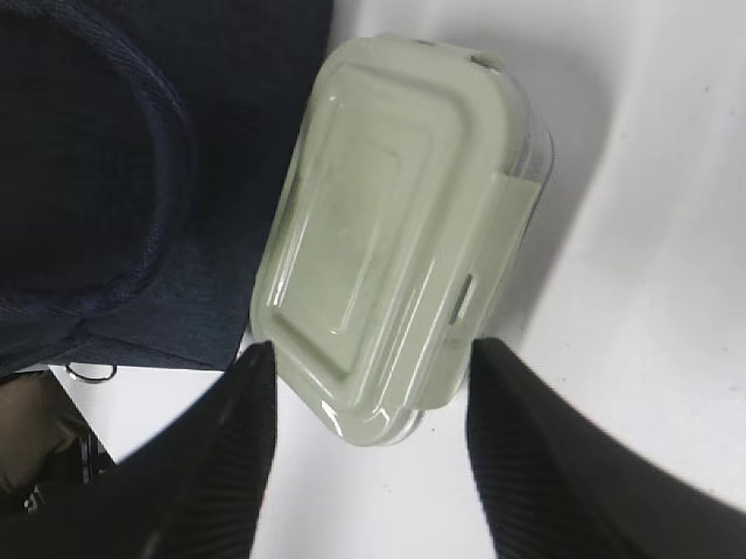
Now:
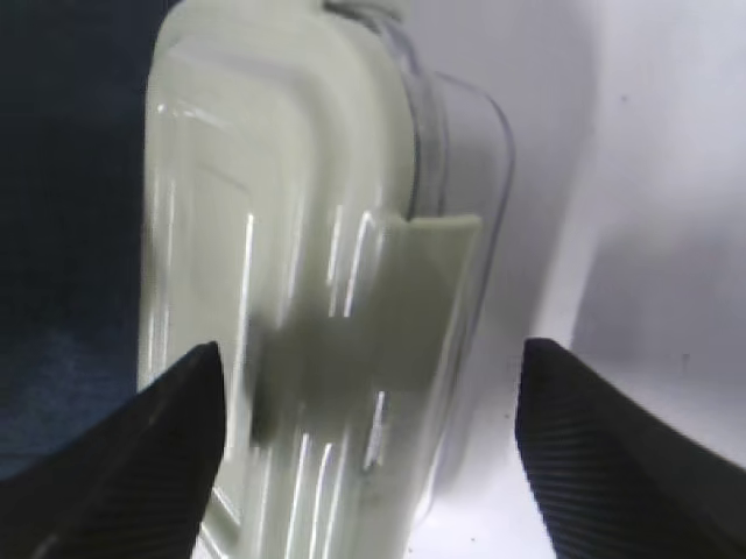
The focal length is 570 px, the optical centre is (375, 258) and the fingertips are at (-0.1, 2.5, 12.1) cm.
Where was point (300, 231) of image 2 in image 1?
[439, 181]
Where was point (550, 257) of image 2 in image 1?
[572, 216]
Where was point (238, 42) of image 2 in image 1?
[403, 68]
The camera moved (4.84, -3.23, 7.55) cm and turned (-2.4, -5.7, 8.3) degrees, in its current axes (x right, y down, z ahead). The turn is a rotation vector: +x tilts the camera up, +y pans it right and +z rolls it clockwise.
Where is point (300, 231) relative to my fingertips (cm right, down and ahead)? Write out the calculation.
Match in image 1: (439, 181)
Lens distortion: small
With the camera's turn undone = (439, 181) rotated by (2.4, 5.7, -8.3) degrees = (484, 142)
Disparity in x = 484 - 300 = 184 px
Pixels from centre = 484 - 375 = 109 px
Depth = (focal length * move right - pixels from centre * move ahead) / disparity = (570 * 4.84 - 109 * 7.55) / 184 = (2758.8 - 822.95) / 184 = 1935.85 / 184 = 10.5 cm
Right of the camera = (x - centre x) * depth / focal length = (300 - 375) * 10.5 / 570 = -1.4 cm
Down from the camera = (y - centre y) * depth / focal length = (231 - 258) * 10.5 / 570 = -0.5 cm
From the fingertips = (right, down, depth) - fingertips = (-1.4, -0.5, 10.5) - (-0.1, 2.5, 12.1) = (-1.3, -3.0, -1.6) cm
Between the fingers? no
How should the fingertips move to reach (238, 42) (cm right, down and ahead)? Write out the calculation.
Match in image 1: (403, 68)
Lens distortion: small
With the camera's turn undone = (403, 68) rotated by (2.4, 5.7, -8.3) degrees = (431, 33)
Disparity in x = 431 - 238 = 193 px
Pixels from centre = 431 - 375 = 56 px
Depth = (focal length * move right - pixels from centre * move ahead) / disparity = (570 * 4.84 - 56 * 7.55) / 193 = (2758.8 - 422.8) / 193 = 2336 / 193 = 12.1 cm
Right of the camera = (x - centre x) * depth / focal length = (238 - 375) * 12.1 / 570 = -2.9 cm
Down from the camera = (y - centre y) * depth / focal length = (42 - 258) * 12.1 / 570 = -4.6 cm
From the fingertips = (right, down, depth) - fingertips = (-2.9, -4.6, 12.1) - (-0.1, 2.5, 12.1) = (-2.8, -7.1, 0.0) cm
Between the fingers? no
